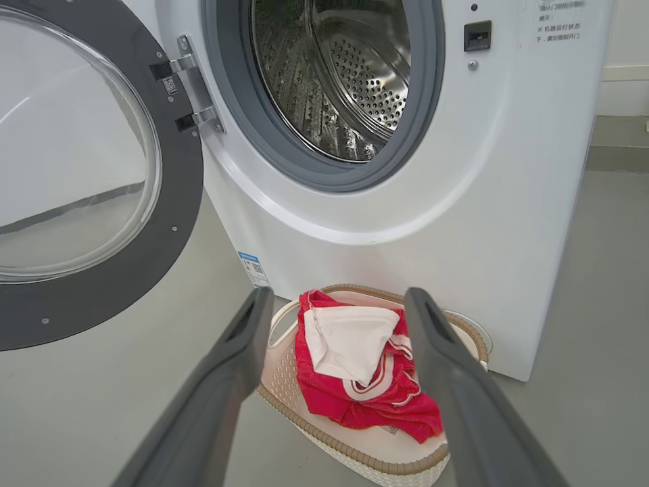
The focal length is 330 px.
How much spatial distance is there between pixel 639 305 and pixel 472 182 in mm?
495

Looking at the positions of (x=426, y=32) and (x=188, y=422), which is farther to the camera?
(x=426, y=32)

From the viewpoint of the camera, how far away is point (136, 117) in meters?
0.486

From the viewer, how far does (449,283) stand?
455 millimetres

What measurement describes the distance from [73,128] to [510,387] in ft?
2.364

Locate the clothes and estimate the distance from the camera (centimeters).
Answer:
(370,400), 47.5 centimeters

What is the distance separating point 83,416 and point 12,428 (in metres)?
0.180

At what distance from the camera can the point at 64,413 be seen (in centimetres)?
66.9

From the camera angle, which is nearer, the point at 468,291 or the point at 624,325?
the point at 468,291

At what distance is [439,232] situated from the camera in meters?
0.417

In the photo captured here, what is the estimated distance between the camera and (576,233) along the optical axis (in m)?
0.757

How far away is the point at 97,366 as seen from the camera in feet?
2.522

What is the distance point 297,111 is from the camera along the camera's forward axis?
24.43 inches

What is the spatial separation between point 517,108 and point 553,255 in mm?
160

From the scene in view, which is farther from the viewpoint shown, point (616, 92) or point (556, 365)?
point (616, 92)

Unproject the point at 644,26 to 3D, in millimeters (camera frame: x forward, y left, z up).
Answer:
(889, -869, 592)

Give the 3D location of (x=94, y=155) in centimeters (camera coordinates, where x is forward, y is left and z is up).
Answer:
(47.0, 31.8, 12.1)

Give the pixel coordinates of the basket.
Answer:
(356, 448)

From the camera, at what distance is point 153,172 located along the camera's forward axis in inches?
20.23
